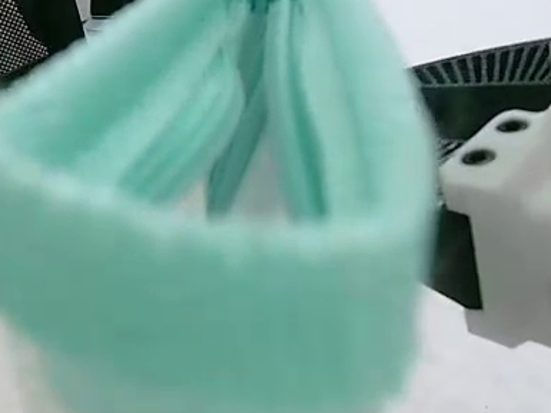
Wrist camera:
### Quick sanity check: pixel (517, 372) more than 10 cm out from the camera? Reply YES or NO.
YES

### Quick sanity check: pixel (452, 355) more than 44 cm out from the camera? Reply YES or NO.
NO

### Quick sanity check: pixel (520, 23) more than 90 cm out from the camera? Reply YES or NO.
NO

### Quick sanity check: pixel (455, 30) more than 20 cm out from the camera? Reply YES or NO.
YES

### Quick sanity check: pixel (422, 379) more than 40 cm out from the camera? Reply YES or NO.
NO

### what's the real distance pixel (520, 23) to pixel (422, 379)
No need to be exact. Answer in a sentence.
The distance separating pixel (520, 23) and pixel (422, 379) is roughly 31 cm.

